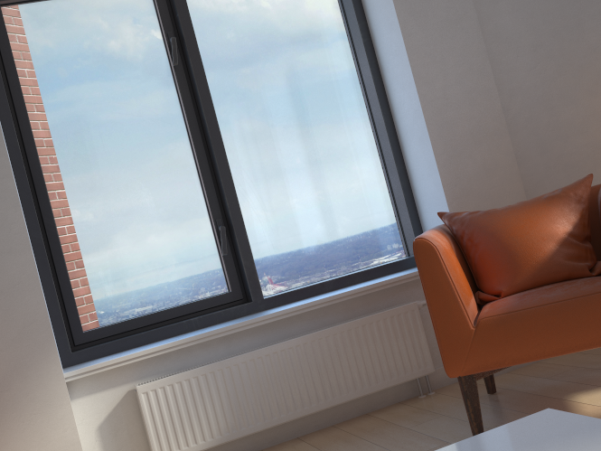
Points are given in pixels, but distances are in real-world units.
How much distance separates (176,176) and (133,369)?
1.01 m

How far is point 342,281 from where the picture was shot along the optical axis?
4144mm

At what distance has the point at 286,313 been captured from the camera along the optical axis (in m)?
3.75

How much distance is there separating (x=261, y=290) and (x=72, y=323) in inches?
36.2

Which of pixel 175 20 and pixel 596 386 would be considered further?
pixel 175 20

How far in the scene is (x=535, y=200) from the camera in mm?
3330

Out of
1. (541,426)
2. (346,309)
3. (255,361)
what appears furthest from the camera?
(346,309)

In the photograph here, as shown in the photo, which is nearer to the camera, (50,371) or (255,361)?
(50,371)

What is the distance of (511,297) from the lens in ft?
10.1

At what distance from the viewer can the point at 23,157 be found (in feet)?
12.6

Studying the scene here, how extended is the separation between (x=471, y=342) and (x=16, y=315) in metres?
1.85

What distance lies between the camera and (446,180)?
3.99m

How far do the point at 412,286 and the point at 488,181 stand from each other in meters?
0.66

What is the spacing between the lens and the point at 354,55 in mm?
4426

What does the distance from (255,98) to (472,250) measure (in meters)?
1.52

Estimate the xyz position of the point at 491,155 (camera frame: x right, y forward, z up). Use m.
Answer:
(0.97, 4.08, 0.36)

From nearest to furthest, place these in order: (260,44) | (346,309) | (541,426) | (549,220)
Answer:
(541,426)
(549,220)
(346,309)
(260,44)

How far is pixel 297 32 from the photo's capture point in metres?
4.34

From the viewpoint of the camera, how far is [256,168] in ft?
13.8

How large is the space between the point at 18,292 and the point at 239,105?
1.51 m

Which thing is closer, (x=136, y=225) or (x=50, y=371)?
(x=50, y=371)

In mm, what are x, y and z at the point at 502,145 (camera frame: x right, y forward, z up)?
(1036, 4109, 414)

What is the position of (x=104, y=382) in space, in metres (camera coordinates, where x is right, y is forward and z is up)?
(-0.87, 3.57, -0.70)
